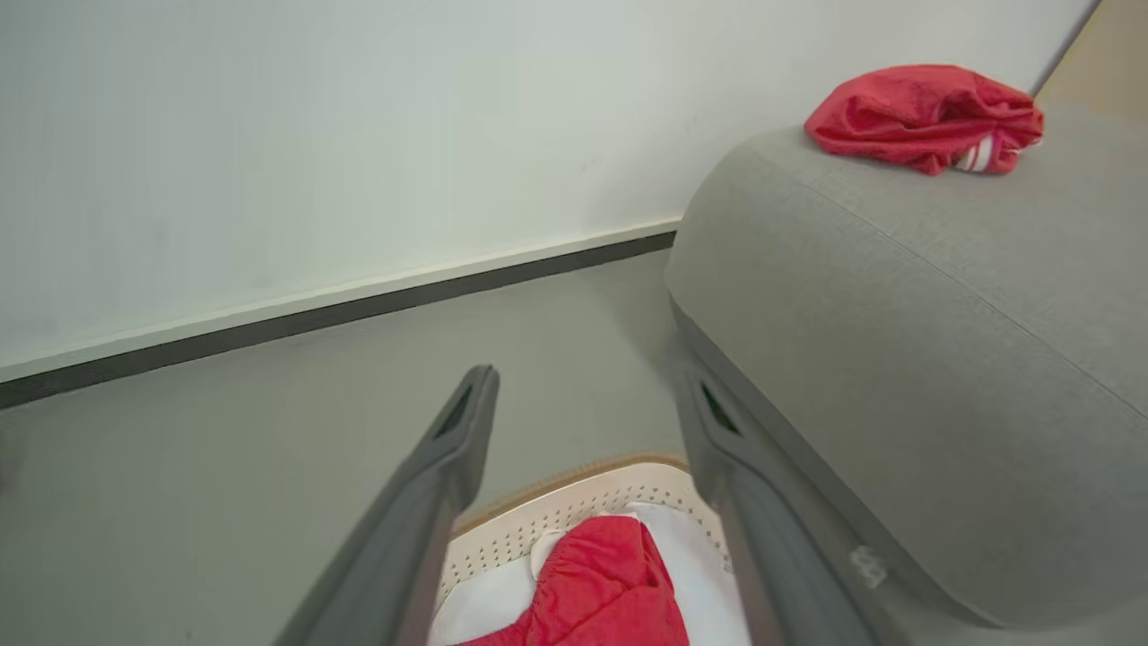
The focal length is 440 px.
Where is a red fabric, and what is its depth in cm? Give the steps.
Location: (910, 115)
Opposite edges: (924, 65), (924, 171)
Apparent size = 171 − 65 = 106 px
True size ≈ 10.3 cm
Depth = focal length × true size ÷ apparent size = 440 × 10.3 ÷ 106 = 42.8 cm
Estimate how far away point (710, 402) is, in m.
0.092
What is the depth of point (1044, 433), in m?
0.305
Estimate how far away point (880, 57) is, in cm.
82.5
